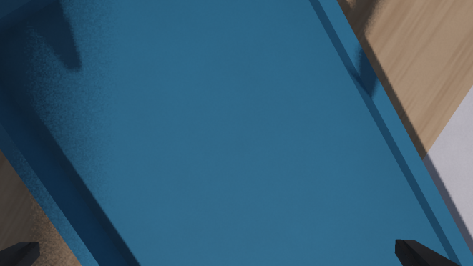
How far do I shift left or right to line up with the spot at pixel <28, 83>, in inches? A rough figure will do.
3 in left.
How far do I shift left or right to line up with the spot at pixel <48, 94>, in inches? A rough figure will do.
3 in left.
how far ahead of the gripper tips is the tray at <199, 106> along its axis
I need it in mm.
Around 72 mm.
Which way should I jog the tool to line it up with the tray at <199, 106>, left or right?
Left.
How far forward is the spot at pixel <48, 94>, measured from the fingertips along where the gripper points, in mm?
Around 69 mm.
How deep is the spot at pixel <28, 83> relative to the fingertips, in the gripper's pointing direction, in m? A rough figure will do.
Around 0.07 m.
